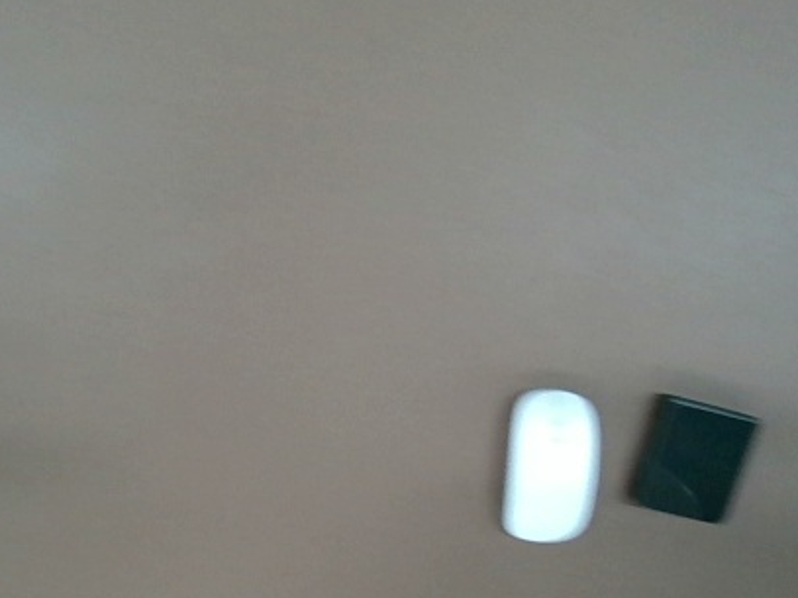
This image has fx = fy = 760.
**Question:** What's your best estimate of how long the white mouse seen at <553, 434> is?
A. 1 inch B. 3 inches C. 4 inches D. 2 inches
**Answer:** C

